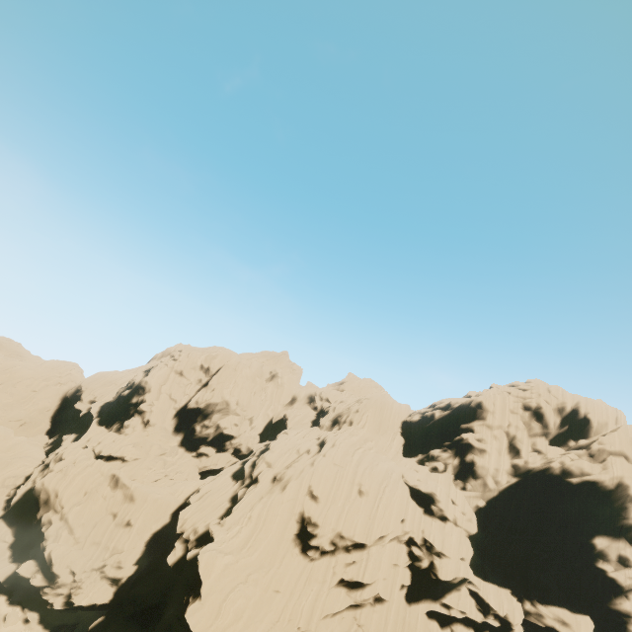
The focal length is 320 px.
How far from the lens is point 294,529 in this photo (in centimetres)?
3691

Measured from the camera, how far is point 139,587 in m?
37.0

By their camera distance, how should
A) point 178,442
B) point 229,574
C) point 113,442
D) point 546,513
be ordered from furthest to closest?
point 178,442 > point 113,442 > point 546,513 > point 229,574

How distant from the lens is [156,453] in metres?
51.5

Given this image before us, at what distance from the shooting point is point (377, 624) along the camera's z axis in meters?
34.7

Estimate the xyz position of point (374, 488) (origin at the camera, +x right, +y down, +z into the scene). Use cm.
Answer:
(718, 2105, 3859)

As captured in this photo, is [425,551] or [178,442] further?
[178,442]

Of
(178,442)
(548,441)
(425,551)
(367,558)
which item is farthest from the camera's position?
(178,442)

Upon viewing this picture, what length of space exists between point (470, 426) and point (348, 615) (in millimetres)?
28131

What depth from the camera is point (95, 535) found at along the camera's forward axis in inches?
1634

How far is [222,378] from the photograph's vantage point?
54188 millimetres

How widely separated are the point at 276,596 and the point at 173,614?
32.4ft

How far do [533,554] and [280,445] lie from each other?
38.6 m

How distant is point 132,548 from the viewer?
40688mm

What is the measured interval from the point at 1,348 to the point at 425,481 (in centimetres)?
9373

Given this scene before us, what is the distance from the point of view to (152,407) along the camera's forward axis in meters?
50.8

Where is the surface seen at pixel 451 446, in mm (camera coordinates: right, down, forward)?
(19833, 19112, 46156)

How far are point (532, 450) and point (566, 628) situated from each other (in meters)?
20.4

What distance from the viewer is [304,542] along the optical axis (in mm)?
36219

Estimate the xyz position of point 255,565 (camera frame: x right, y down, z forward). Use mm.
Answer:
(-6414, 26335, 33375)

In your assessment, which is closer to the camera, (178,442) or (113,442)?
(113,442)

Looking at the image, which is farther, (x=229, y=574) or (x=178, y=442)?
(x=178, y=442)

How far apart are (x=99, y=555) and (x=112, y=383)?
114 ft
